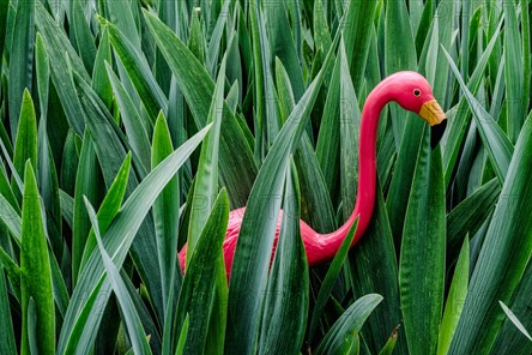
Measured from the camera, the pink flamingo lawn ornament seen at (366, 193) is 213.6 centimeters away.
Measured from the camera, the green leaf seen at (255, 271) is 203.7 centimeters away.
